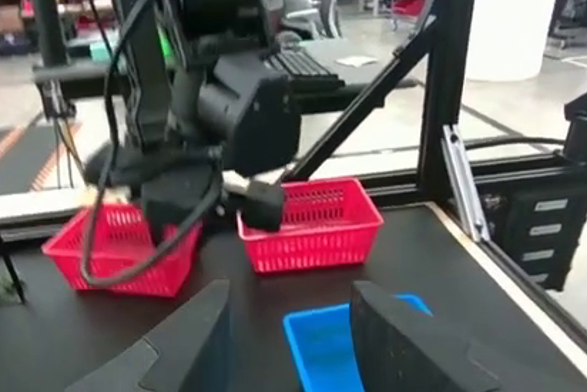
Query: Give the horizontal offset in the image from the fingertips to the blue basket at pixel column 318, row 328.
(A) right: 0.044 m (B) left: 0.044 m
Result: (A)
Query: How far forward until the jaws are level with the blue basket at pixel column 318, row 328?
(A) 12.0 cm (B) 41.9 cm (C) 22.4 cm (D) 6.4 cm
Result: (C)
